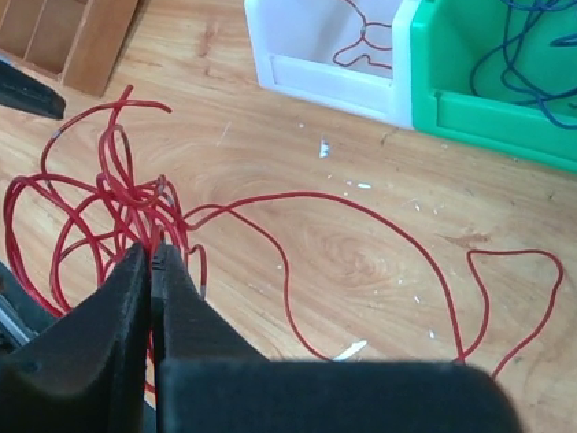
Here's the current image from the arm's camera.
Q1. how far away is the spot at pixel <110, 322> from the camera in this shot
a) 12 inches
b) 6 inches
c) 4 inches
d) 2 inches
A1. c) 4 inches

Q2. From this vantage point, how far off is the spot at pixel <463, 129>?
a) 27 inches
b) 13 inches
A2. b) 13 inches

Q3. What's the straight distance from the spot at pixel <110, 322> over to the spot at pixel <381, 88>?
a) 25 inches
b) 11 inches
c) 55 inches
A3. b) 11 inches

